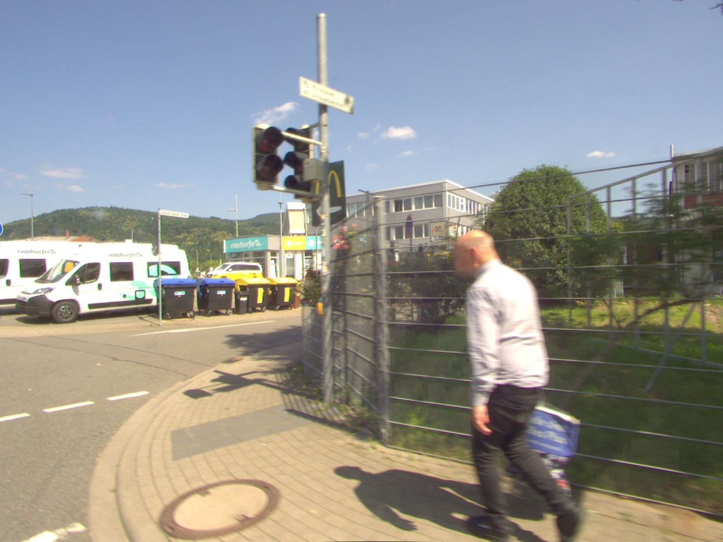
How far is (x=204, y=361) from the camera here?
28.4 feet

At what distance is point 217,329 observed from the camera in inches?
524

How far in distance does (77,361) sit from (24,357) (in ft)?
4.07

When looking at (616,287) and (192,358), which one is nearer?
(616,287)

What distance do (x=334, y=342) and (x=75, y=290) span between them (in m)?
13.7

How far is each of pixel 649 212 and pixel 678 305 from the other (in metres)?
0.60

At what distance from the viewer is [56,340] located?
439 inches

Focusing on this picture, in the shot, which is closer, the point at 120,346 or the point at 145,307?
the point at 120,346

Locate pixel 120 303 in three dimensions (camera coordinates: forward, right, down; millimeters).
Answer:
(16395, -8764, 1142)

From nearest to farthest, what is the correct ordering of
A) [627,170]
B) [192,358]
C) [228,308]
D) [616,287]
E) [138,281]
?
[627,170] → [616,287] → [192,358] → [138,281] → [228,308]

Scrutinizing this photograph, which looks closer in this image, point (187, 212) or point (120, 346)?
point (120, 346)

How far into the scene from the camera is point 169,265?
17756 mm

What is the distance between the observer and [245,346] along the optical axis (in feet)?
33.4

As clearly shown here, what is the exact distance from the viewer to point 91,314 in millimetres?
16858

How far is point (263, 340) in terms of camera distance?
11073 millimetres

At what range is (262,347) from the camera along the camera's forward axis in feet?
33.7

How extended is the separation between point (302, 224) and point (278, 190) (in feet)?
198

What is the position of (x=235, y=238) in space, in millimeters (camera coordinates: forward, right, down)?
(46587, -13128, -3229)

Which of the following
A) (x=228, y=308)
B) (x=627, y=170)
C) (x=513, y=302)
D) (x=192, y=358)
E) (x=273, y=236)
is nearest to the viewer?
(x=513, y=302)

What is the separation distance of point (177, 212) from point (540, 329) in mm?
15149

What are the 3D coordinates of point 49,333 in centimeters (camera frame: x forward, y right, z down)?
(1270, -876, 169)

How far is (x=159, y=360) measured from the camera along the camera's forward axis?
8520 millimetres

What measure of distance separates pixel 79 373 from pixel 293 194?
16.6ft
